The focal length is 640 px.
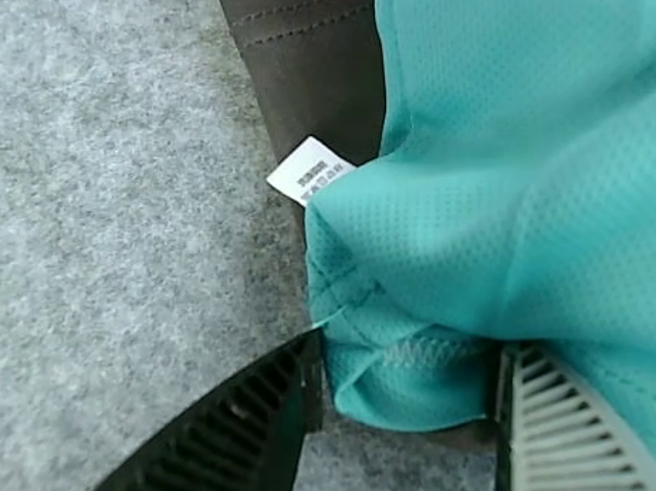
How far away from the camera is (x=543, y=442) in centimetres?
9.4

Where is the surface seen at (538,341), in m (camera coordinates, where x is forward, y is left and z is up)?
(0.118, -0.039, -0.018)

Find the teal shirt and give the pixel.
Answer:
(585, 125)

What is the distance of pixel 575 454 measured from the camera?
91 millimetres

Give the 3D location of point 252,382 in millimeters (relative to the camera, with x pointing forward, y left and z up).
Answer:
(113, 13, -24)

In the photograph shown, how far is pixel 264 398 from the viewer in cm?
11.0

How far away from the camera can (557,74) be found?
4.23 inches

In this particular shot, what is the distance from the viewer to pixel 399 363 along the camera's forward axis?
128 mm

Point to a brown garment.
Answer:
(317,70)

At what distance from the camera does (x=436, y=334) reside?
4.97 inches

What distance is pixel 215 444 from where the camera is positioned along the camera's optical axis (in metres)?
0.096

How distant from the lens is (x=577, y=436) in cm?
9.4
